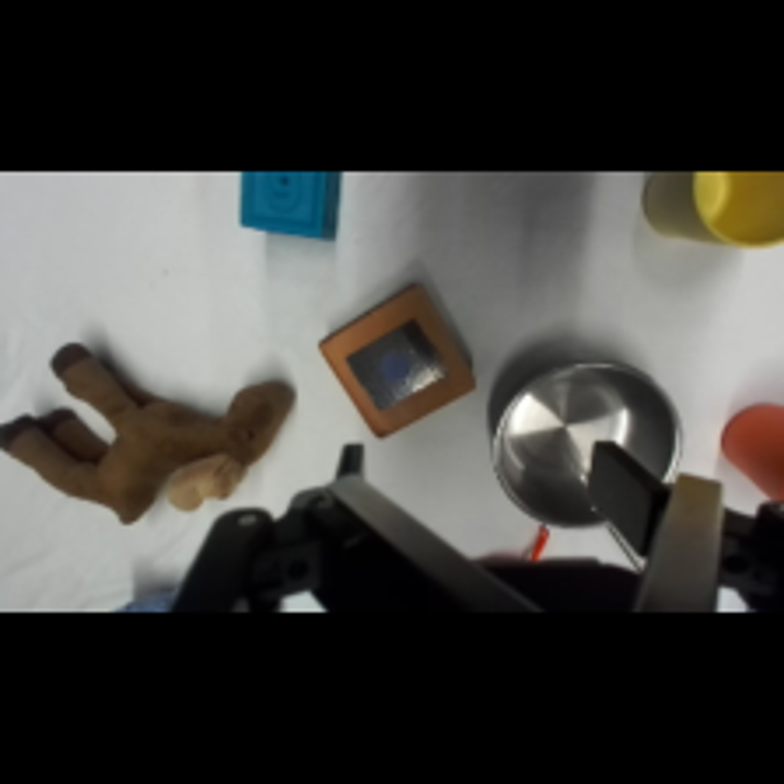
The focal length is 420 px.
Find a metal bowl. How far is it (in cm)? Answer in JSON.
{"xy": [544, 449], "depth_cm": 35.5}
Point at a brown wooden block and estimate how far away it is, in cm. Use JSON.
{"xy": [442, 372], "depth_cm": 31.3}
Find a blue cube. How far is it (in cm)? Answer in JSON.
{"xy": [278, 201], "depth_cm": 27.9}
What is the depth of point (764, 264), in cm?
31.5
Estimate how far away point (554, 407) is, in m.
0.345
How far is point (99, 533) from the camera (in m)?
0.412
